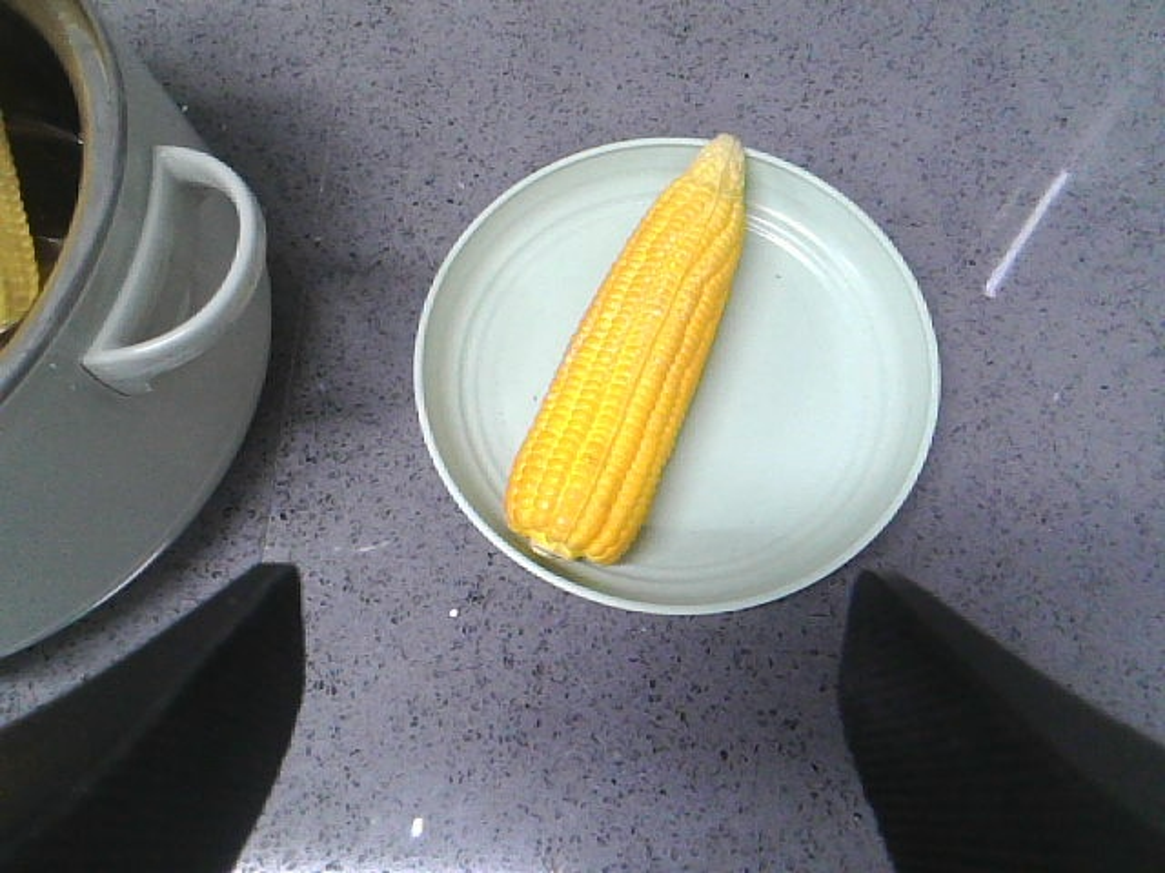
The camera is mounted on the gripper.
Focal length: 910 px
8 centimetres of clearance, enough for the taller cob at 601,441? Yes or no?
yes
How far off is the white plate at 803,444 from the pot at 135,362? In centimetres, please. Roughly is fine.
Roughly 23 centimetres in a straight line.
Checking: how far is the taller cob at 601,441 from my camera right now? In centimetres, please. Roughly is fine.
31 centimetres.
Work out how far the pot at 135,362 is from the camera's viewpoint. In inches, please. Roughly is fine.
The pot at 135,362 sits about 10 inches away.
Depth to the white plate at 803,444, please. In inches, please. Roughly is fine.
That's 14 inches.
